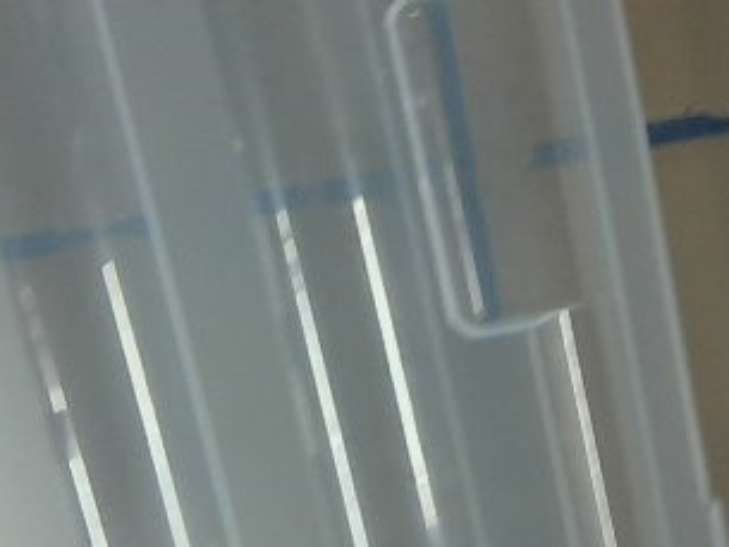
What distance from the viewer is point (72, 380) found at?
0.459 m

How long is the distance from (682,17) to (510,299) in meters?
0.134

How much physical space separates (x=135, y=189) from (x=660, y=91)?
21.5 cm

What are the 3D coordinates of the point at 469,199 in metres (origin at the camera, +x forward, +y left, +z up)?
(0.449, -0.043, 0.030)

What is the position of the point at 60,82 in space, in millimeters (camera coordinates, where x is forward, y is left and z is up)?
(446, 118, 75)

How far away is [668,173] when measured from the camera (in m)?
0.446

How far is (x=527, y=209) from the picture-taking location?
0.449 meters

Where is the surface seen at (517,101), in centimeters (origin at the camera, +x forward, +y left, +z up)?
(44.4, -6.2, 7.0)

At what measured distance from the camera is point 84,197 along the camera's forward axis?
451 mm

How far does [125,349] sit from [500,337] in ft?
0.503

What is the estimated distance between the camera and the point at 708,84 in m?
0.442

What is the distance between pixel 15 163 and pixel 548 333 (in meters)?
0.224

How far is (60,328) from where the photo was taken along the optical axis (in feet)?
1.498

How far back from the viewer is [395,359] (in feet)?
1.497

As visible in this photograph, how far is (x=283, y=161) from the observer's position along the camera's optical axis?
1.470ft

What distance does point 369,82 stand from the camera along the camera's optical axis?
444 mm

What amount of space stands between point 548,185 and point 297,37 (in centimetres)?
11.7
